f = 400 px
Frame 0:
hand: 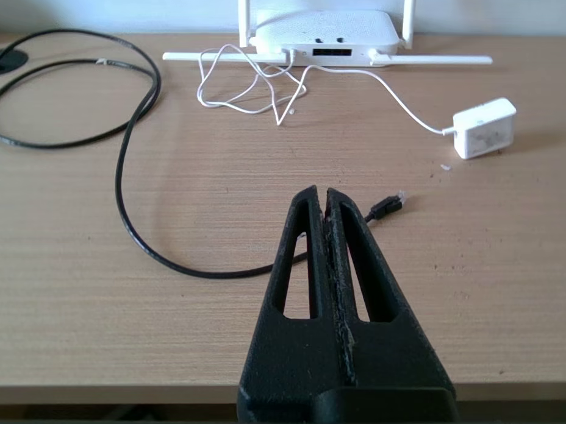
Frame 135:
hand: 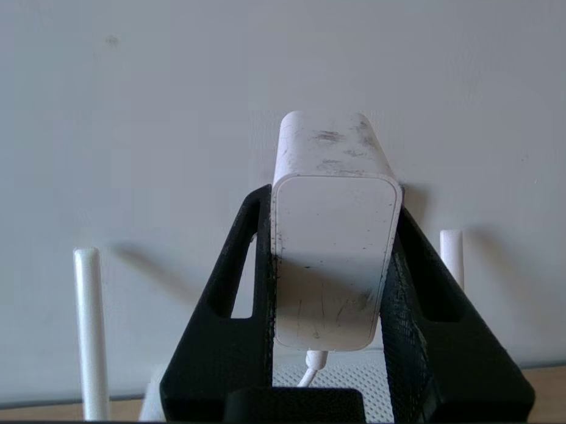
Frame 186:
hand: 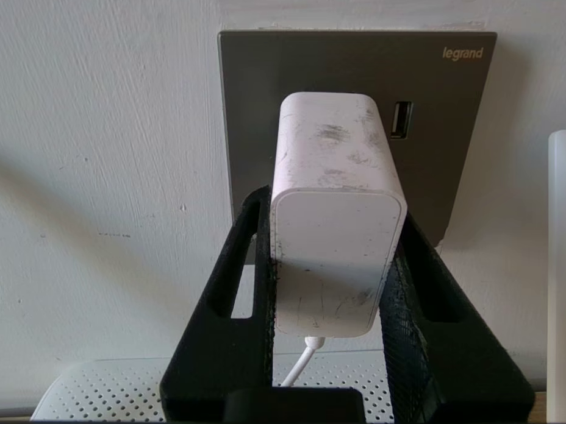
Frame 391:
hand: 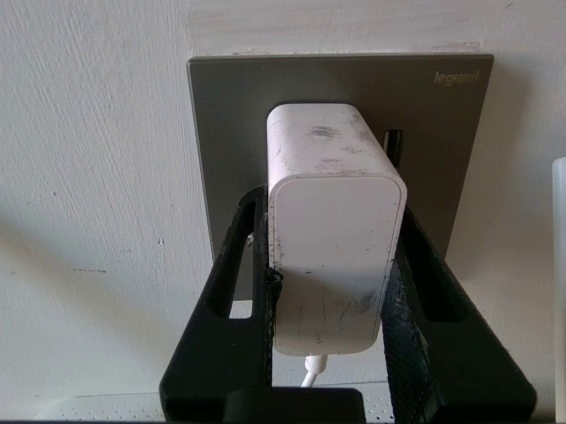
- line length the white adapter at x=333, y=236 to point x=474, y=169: 73 mm.
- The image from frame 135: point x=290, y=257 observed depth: 103 mm.
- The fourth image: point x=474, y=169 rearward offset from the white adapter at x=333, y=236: 44 mm.
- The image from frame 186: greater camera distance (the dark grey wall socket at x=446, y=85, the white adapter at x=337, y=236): The dark grey wall socket.
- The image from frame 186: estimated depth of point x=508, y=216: 164 mm.
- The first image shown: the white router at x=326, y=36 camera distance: 579 mm.
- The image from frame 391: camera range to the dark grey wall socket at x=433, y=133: 125 mm.
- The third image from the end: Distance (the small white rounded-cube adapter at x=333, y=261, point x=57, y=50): 221 mm.
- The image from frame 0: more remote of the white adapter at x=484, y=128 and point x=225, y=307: The white adapter at x=484, y=128.
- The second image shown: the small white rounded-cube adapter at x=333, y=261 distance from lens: 103 mm.
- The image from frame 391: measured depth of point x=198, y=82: 117 mm.
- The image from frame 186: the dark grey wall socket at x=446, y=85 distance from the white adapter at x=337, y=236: 73 mm.
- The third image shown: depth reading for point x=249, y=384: 68 mm.
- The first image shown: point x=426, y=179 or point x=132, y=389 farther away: Point x=426, y=179.
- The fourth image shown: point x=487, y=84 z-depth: 118 mm.
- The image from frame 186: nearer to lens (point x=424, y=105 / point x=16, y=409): Point x=424, y=105.
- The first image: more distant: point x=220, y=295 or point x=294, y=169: Point x=294, y=169.
